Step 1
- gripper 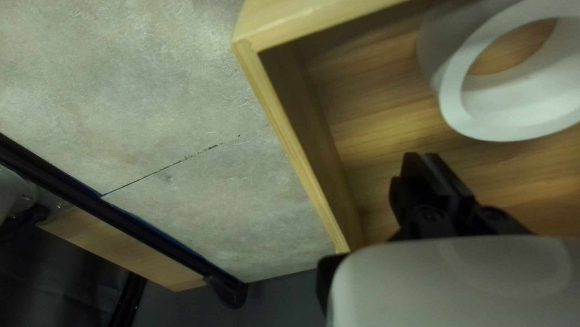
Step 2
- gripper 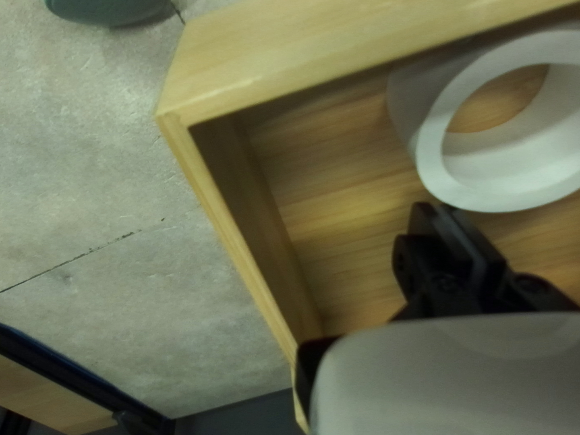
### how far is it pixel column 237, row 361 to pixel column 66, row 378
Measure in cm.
Somewhere around 18.2 centimeters.

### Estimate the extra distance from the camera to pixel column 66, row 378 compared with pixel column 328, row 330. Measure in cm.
Roughly 19.3 centimeters farther from the camera.

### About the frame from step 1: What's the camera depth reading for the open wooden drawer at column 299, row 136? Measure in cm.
Somewhere near 11.3 centimeters.

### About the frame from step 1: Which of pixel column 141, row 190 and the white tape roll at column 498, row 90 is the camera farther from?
Looks like pixel column 141, row 190.

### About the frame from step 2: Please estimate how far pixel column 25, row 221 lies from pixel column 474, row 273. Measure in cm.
Roughly 30.9 centimeters.

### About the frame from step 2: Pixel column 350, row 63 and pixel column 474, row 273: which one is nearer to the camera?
Pixel column 350, row 63 is in front.

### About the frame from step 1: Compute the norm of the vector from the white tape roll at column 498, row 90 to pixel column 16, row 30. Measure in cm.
Close to 32.4 centimeters.

